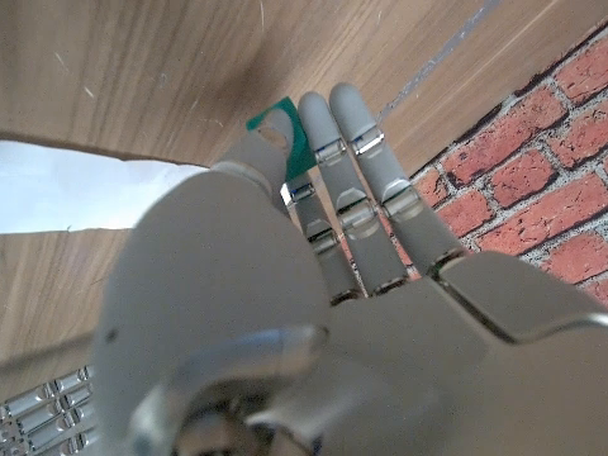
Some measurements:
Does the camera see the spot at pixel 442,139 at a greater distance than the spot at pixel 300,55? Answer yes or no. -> Yes
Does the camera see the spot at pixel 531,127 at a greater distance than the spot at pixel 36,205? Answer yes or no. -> Yes
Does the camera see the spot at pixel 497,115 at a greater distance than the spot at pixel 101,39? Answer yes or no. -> Yes
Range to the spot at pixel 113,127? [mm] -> 170
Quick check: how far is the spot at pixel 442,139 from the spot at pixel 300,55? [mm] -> 362
